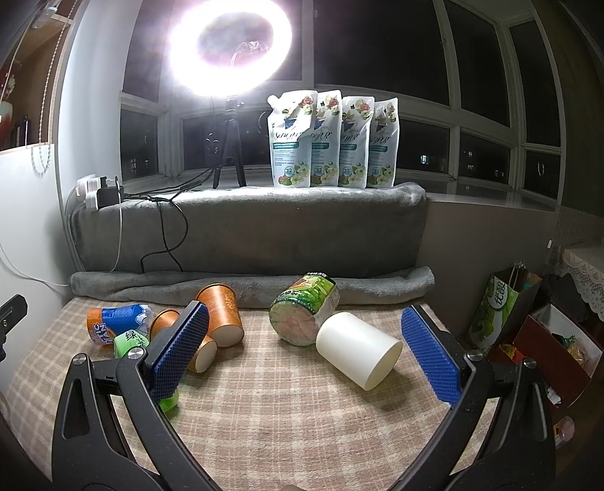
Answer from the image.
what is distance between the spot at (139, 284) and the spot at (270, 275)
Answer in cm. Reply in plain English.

My estimate is 27.7 centimeters.

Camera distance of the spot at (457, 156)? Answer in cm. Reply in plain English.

It's about 110.1 centimeters away.

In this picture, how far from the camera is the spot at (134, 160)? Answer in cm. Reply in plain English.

Roughly 79.5 centimeters.

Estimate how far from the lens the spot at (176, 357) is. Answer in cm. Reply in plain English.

Depth: 7.4 centimeters.

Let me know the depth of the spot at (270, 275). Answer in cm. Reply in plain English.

It's about 43.4 centimeters away.

